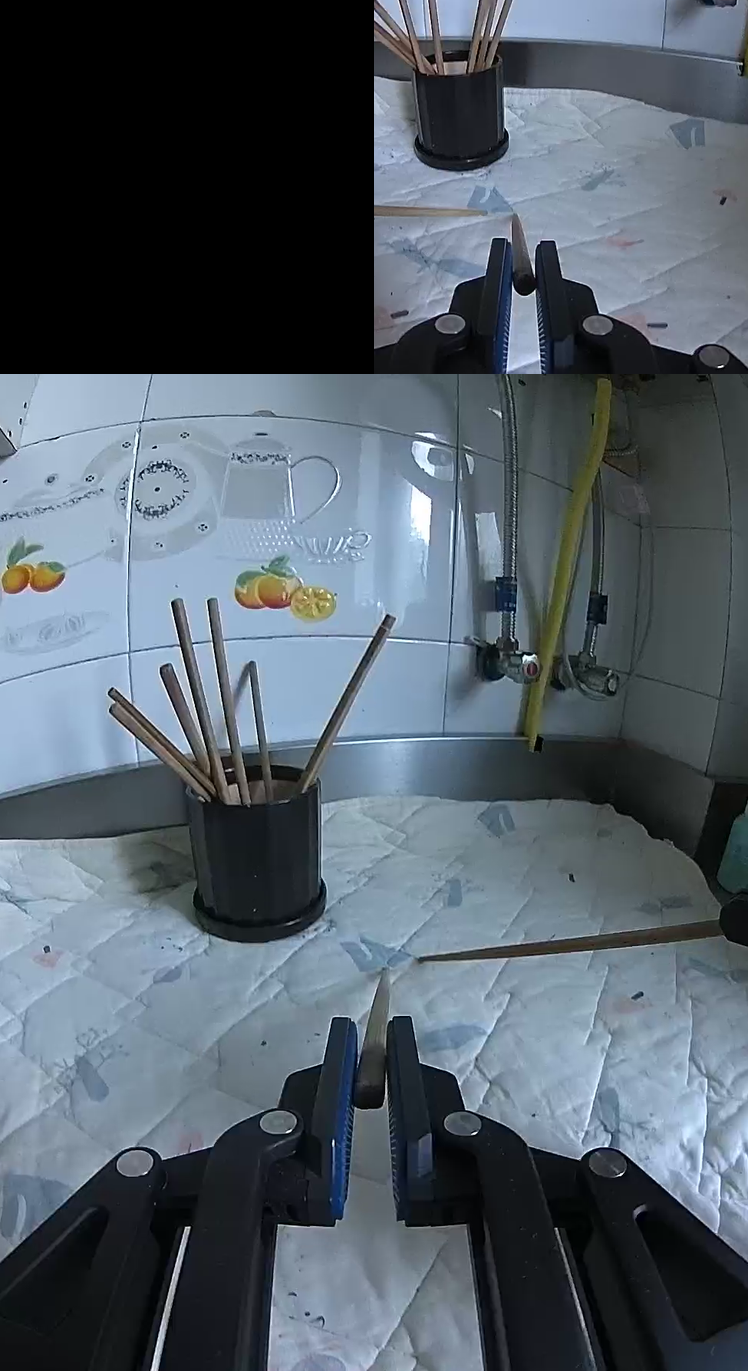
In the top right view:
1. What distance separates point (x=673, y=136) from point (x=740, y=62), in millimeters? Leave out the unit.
138
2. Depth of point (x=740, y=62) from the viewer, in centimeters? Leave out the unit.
43.5
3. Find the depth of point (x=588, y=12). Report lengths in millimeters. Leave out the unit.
445
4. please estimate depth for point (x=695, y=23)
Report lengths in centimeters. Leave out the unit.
43.4
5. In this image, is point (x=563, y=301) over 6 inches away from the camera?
Nope.
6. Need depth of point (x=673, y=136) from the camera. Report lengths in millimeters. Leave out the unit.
446
